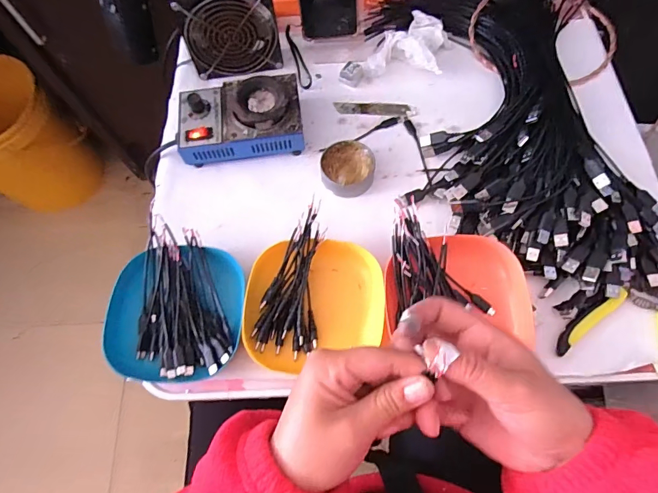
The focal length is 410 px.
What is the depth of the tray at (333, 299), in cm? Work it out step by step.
Edge pixels: (243, 308), (384, 308)
Actual size ≈ 14.9 cm
Size in pixels = 384 - 243 = 141 px
Depth = focal length * actual size / size in pixels = 410 * 14.9 / 141 = 43.3 cm
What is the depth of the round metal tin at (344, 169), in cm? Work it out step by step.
Edge pixels: (347, 140), (347, 198)
Actual size ≈ 7.0 cm
Size in pixels = 198 - 140 = 58 px
Depth = focal length * actual size / size in pixels = 410 * 7.0 / 58 = 49.5 cm
